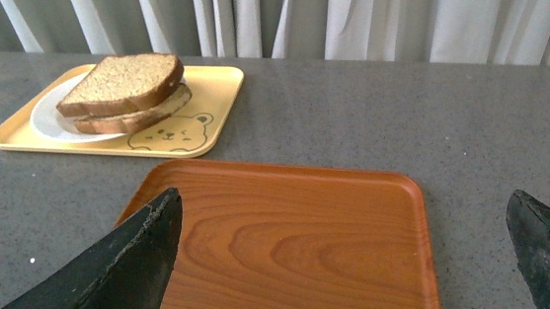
alignment move for the wooden tray @ (297, 255) (centimetres)?
Answer:
Left 2 centimetres and down 23 centimetres.
How far to go forward till I'm level with the wooden tray @ (297, 255) (centimetres)?
Answer:
17 centimetres.
